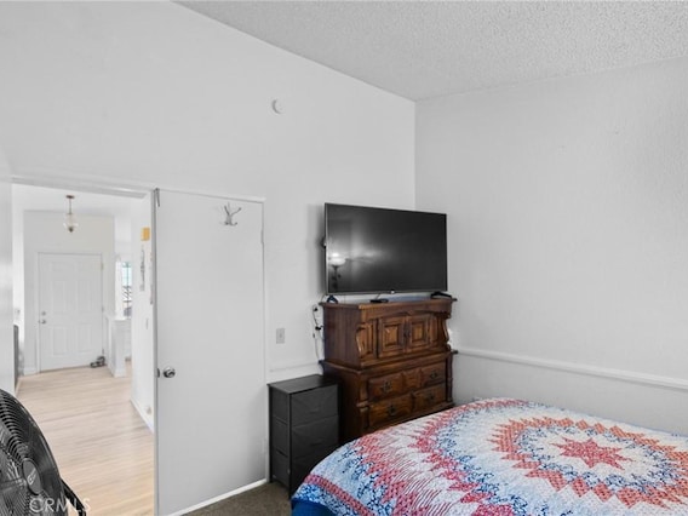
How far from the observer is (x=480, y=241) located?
3.84 meters

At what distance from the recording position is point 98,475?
3.26m

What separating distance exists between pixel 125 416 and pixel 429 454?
12.5ft

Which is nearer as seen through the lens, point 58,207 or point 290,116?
point 290,116

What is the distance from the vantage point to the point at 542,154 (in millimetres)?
3497

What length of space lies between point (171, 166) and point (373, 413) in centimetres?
213

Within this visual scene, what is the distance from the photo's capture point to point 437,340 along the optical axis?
149 inches

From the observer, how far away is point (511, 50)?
10.2 ft

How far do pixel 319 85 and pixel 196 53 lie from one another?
101 centimetres

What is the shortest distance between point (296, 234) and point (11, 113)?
179 centimetres

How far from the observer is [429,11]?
267 centimetres

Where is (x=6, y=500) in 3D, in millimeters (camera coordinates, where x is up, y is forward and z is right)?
(-504, 923, -701)

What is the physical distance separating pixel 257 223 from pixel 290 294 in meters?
0.58

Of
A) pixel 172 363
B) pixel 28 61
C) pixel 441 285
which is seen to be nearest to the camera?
pixel 28 61

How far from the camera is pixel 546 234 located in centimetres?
347

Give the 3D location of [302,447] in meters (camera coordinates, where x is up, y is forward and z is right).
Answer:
(-1.24, 2.95, -0.27)

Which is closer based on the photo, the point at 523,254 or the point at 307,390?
the point at 307,390

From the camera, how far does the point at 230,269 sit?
294 centimetres

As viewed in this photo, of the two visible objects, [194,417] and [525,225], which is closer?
[194,417]

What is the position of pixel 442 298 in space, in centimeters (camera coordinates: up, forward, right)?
(-34, 386, 84)

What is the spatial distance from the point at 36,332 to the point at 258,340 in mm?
5649

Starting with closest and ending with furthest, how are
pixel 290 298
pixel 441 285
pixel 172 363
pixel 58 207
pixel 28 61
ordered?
1. pixel 28 61
2. pixel 172 363
3. pixel 290 298
4. pixel 441 285
5. pixel 58 207

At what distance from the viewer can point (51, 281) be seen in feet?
23.4
